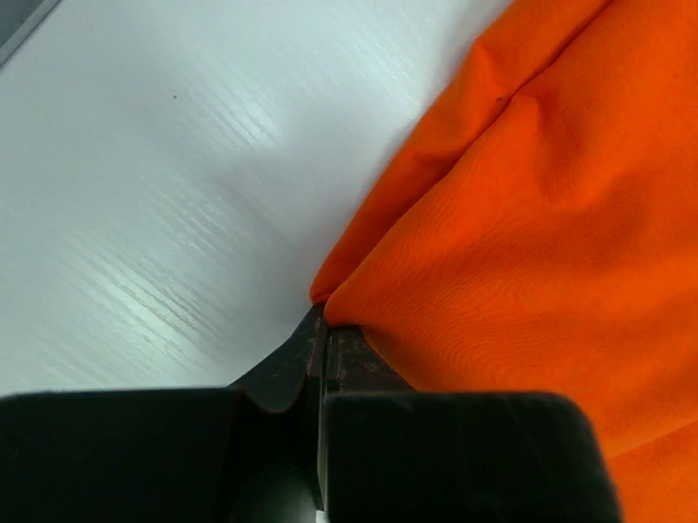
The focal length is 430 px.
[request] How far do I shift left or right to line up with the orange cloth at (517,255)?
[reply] Just about 6.0 centimetres right.
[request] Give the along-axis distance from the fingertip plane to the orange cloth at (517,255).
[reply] Around 0.9 centimetres to go.
